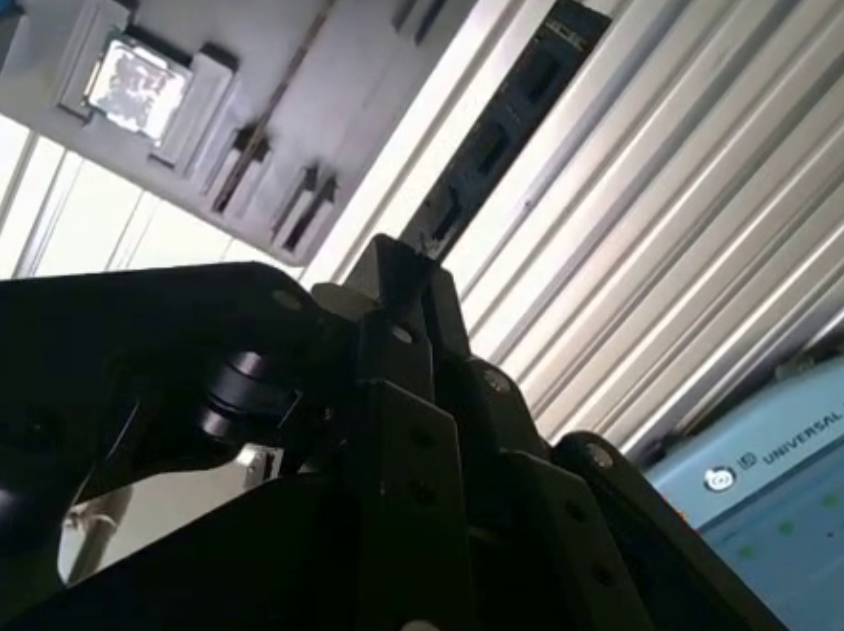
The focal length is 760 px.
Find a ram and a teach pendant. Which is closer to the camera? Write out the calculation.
Ram: at (506, 123), depth ≈ 13.7 cm
Teach pendant: at (839, 503), depth ≈ 41.9 cm
Compare the depths: 13.7 < 41.9
Closer: ram
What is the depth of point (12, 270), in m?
0.384
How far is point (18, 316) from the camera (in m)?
0.084
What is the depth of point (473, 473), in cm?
10.5
